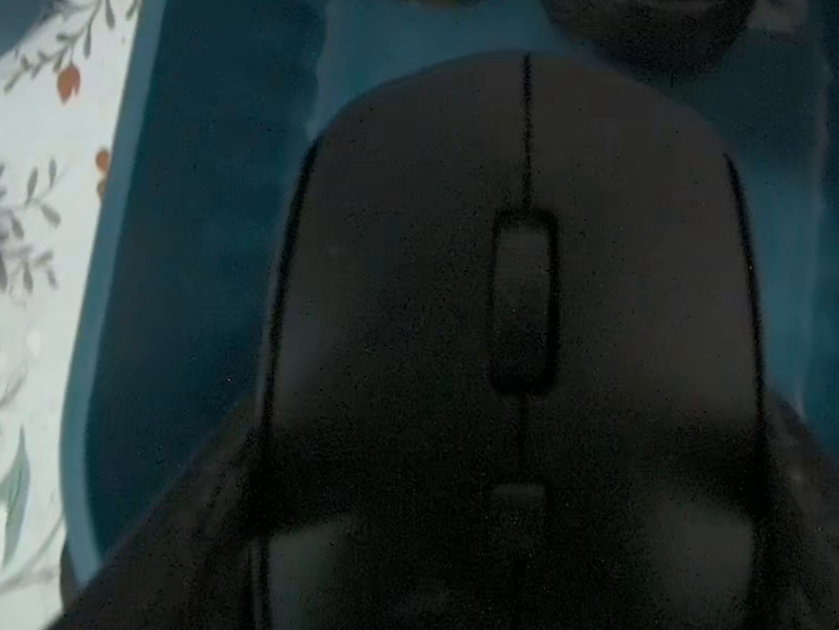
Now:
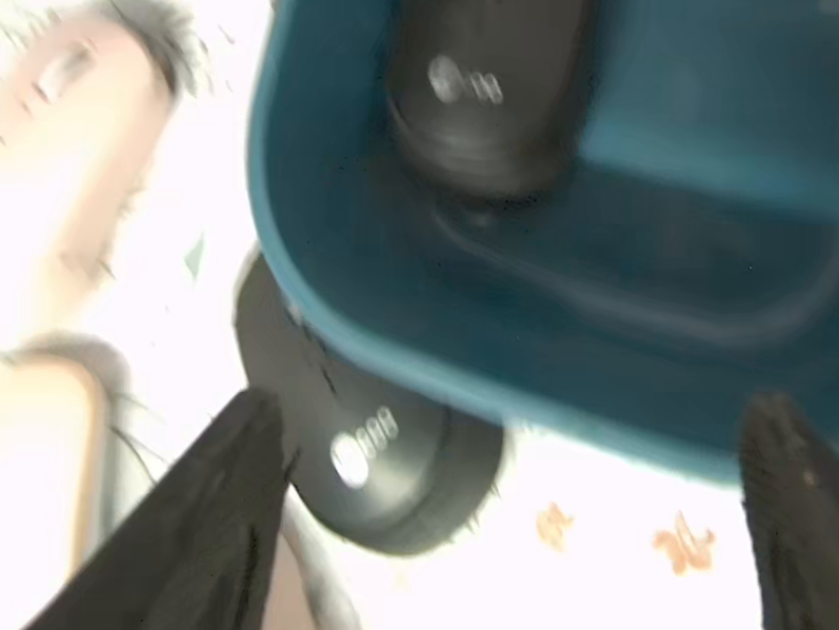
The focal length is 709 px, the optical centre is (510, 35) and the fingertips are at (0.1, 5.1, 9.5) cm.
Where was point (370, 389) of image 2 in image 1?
out of view
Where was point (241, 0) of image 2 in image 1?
[67, 163]
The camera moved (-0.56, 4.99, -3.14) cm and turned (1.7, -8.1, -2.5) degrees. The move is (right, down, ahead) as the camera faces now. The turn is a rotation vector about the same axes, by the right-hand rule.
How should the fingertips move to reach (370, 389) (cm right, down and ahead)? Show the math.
Same point in image 1: out of view, so can't triangulate
Depth by eye ≈ 19.2 cm
Right of the camera ≈ -3.8 cm
Down from the camera ≈ 8.9 cm
From the fingertips = (right, down, depth) - fingertips = (-3.8, 8.9, 19.2) - (0.1, 5.1, 9.5) = (-3.9, 3.8, 9.7) cm
Between the fingers? no
